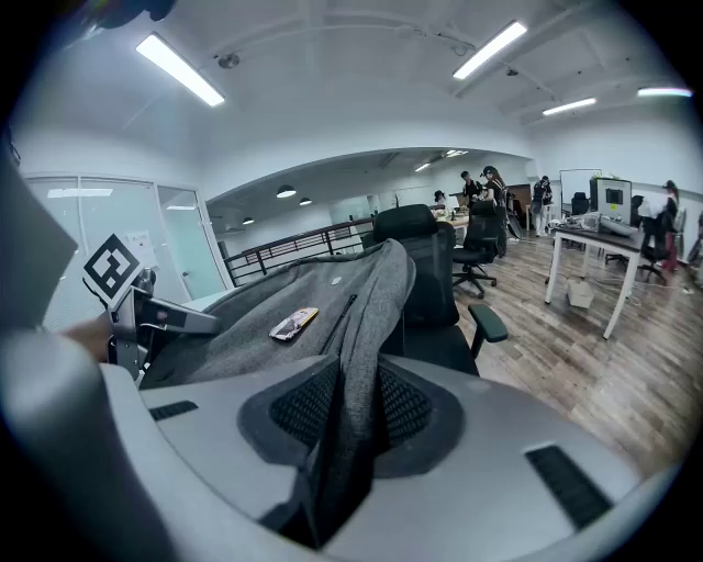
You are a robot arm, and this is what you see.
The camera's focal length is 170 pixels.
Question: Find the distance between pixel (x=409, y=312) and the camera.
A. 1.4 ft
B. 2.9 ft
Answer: B.

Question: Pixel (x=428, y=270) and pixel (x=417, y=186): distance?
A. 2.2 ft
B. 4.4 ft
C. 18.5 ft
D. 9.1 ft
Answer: C.

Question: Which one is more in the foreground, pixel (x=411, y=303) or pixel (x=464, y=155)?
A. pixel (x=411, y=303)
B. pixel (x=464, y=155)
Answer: A.

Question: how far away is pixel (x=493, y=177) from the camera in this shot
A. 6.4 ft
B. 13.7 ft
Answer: A.

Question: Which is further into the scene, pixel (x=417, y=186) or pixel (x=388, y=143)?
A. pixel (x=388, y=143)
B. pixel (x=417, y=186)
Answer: B.

